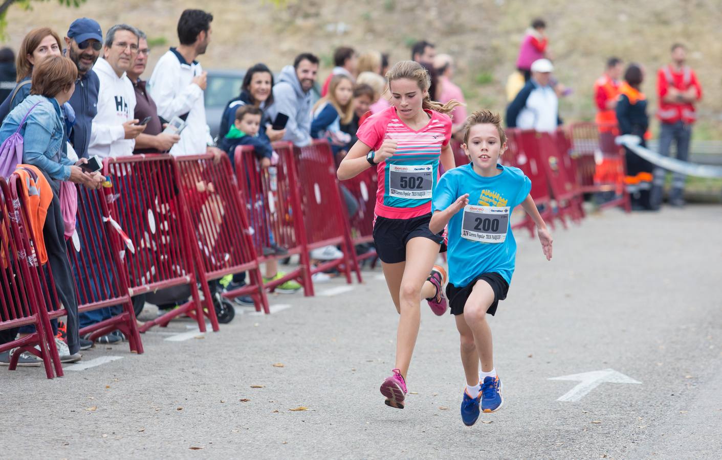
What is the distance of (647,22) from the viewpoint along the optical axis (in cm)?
7044

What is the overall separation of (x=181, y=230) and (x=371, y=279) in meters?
6.27

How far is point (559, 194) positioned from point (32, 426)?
21.1 metres

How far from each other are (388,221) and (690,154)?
27352 millimetres

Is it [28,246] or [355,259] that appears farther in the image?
[355,259]

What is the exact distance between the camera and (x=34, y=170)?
13102 mm

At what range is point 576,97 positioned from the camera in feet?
210

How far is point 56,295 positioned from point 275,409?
2.16 metres

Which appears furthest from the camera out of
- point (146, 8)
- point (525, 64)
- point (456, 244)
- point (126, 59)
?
point (146, 8)

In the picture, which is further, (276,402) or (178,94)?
(178,94)

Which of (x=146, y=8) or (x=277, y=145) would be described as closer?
(x=277, y=145)

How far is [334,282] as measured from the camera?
72.5 ft

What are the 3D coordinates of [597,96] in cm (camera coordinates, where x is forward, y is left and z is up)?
(3694, -415, 234)

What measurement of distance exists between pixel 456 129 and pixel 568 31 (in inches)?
1785

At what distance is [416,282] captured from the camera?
1187 cm

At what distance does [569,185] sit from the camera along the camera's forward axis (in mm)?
32719

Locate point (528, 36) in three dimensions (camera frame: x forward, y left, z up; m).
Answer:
(34.28, -2.73, 3.15)

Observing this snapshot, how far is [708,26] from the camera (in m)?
69.0

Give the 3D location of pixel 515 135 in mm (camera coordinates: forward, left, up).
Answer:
(29031, -2119, 1306)

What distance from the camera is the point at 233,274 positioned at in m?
18.6

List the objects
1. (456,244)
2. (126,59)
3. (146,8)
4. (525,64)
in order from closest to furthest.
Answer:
(456,244) < (126,59) < (525,64) < (146,8)

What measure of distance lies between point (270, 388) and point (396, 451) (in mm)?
2666

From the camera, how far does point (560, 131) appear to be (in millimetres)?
32219
